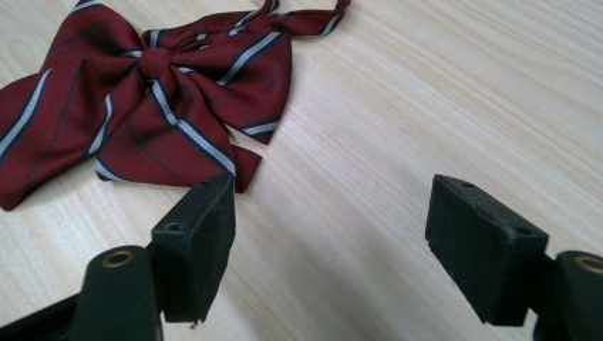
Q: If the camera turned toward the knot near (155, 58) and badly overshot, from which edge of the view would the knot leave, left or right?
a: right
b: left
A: a
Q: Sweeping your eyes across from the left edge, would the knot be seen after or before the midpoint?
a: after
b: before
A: b
